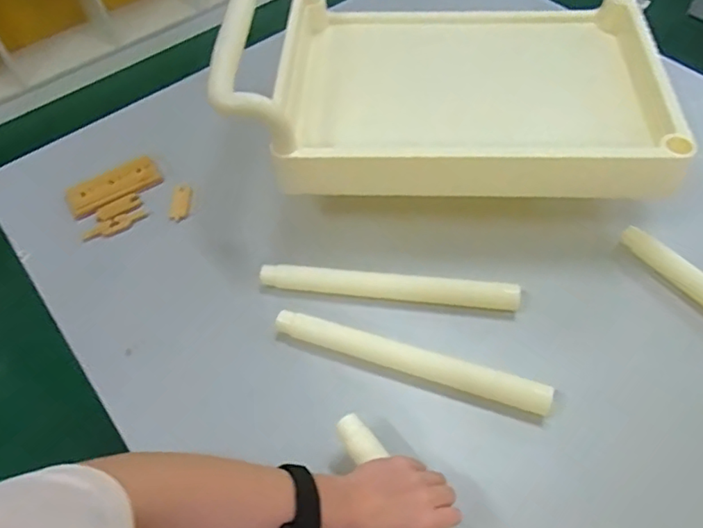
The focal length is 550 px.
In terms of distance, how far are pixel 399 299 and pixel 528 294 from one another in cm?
15.5

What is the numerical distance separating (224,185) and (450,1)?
62.7 centimetres

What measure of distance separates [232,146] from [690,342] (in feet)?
1.99

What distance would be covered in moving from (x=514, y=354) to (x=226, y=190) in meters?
0.43

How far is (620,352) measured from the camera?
0.62 meters

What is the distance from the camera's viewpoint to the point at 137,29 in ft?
7.81

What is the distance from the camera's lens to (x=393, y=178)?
65.5cm

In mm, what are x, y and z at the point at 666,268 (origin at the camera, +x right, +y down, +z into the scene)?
(385, 6, 677)

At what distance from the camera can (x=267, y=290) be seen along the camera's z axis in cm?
68.3

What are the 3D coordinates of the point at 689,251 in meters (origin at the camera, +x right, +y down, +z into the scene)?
(0.474, -0.017, 0.776)

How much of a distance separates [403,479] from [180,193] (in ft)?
1.66

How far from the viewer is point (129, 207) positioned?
0.78 meters

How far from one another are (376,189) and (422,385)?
0.24 metres

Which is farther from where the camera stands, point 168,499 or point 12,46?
point 12,46

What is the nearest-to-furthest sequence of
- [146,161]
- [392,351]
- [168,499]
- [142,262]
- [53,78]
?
[168,499], [392,351], [142,262], [146,161], [53,78]

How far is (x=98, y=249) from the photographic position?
2.470ft

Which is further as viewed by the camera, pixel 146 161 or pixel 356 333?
pixel 146 161

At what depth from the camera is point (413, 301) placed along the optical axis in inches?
26.72

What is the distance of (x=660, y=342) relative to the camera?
1.988 feet

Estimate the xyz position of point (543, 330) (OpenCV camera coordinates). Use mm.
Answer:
(227, 78, 653)

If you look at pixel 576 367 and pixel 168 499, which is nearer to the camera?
pixel 168 499

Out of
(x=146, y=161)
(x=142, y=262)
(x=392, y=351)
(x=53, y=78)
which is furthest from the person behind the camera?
(x=53, y=78)

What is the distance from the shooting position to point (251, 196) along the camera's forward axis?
2.421ft
